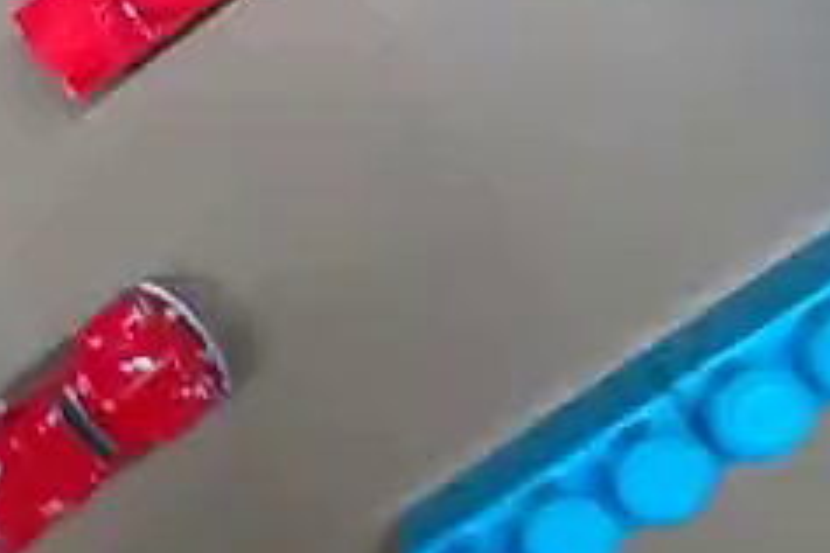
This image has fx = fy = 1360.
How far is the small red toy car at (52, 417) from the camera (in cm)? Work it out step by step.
Physical size ≈ 4.1 cm
Edges: (22, 378), (103, 483)
Apparent size = √((103 − 22)² + (483 − 378)²) = 133 px
Depth = focal length × physical size ÷ apparent size = 1360 × 4.1 ÷ 133 = 41.9 cm
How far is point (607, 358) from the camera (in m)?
0.43
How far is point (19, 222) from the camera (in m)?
0.43
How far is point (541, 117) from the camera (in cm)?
41.4
